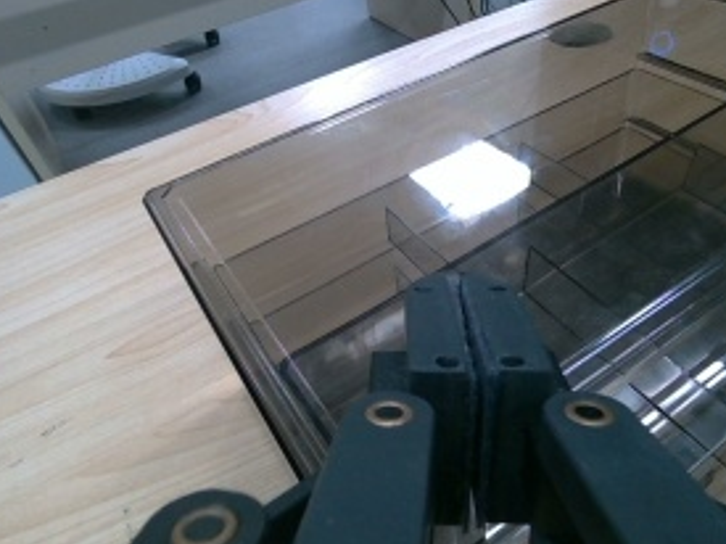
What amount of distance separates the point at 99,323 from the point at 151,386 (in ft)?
0.182

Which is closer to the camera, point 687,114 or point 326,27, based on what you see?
point 687,114

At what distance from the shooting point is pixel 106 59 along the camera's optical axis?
4.098ft

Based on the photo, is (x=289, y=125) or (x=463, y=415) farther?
(x=289, y=125)

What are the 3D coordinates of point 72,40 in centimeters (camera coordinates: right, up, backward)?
(-58.3, 46.5, -120.0)

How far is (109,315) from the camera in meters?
0.291

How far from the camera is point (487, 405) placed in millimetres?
80

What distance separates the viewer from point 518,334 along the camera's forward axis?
0.089 m

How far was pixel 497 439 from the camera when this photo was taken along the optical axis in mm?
80

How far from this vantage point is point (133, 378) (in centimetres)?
26.0

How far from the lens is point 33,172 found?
126.1 centimetres

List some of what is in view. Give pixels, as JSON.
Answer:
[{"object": "lid", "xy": [471, 178]}]

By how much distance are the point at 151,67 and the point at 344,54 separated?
56.8 cm

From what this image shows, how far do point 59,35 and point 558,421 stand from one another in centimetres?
136.4

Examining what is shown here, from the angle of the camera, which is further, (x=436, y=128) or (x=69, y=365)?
(x=69, y=365)

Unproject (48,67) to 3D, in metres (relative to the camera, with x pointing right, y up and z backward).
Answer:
(-0.631, 0.412, -1.201)

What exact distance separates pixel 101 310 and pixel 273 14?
2.079 meters

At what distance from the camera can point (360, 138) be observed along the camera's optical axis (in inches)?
8.05
